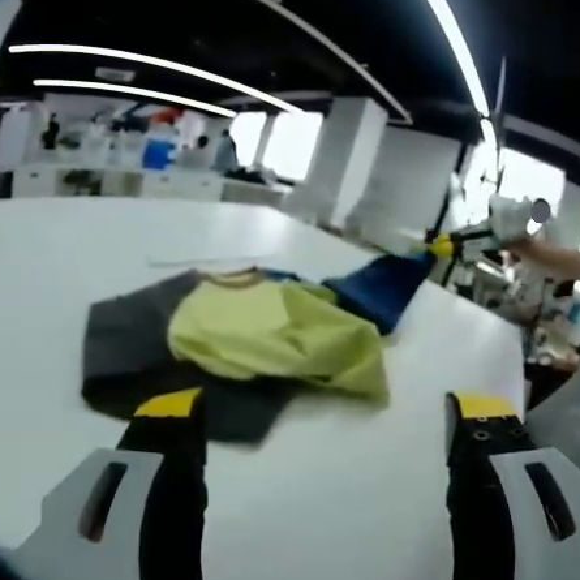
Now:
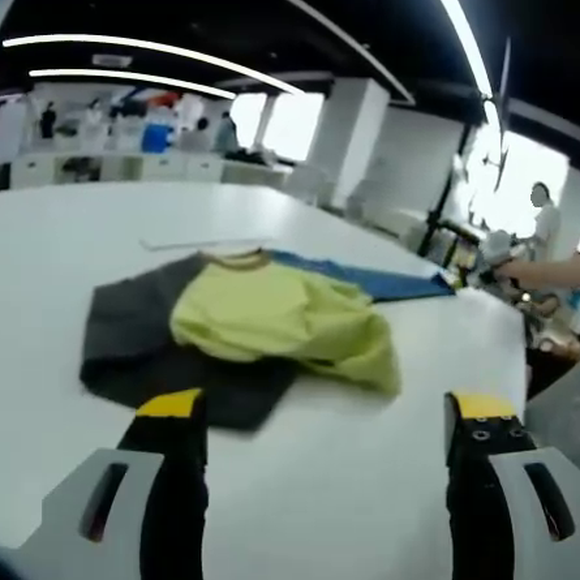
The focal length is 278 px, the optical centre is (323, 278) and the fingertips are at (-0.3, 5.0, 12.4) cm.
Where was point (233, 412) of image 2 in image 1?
[233, 423]
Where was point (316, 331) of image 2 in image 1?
[311, 348]
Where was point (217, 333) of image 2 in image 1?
[214, 349]
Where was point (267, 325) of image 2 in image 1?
[263, 342]
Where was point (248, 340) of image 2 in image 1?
[245, 358]
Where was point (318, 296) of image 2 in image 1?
[311, 312]
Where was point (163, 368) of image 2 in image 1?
[163, 383]
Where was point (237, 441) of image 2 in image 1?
[237, 455]
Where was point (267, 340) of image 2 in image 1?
[264, 358]
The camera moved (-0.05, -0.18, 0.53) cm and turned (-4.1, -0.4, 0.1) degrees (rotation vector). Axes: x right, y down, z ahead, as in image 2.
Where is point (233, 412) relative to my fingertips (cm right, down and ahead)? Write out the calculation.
Match in image 1: (233, 423)
Lens distortion: too large to triangulate
Depth by eye ~ 19.5 cm
Right of the camera ~ -7.1 cm
Down from the camera ~ 10.7 cm
From the fingertips = (right, down, depth) - fingertips = (-7.1, 10.7, 19.5) - (-0.3, 5.0, 12.4) = (-6.8, 5.7, 7.1) cm
Between the fingers? no
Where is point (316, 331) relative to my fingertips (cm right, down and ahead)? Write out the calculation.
Match in image 1: (311, 348)
Lens distortion: small
Corrected for the turn = (311, 348) rotated by (4.1, 0.4, -0.1) degrees = (313, 327)
Parallax in y = 327 - 331 = -4 px, too small to triangulate
Depth by eye ~ 24.8 cm
Right of the camera = (x - centre x) * depth / focal length = (316 - 323) * 24.8 / 278 = -0.6 cm
Down from the camera = (y - centre y) * depth / focal length = (331 - 278) * 24.8 / 278 = 4.7 cm
From the fingertips = (right, down, depth) - fingertips = (-0.6, 4.7, 24.8) - (-0.3, 5.0, 12.4) = (-0.3, -0.3, 12.4) cm
Between the fingers? no
